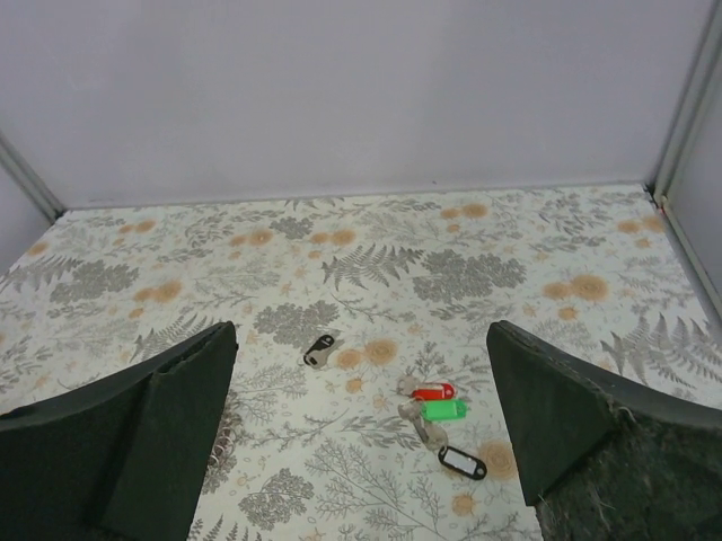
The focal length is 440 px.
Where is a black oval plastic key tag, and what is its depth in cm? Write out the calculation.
Pixel: (455, 459)
Edges: (439, 451), (485, 474)
Size in the image = √((485 − 439)² + (474 − 451)²) = 51 px
Physical size ≈ 4.8 cm
Depth = focal length × physical size / size in the image = 440 × 4.8 / 51 = 41.4 cm
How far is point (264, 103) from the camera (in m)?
0.724
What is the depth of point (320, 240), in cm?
72.2
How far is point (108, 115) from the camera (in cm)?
78.4
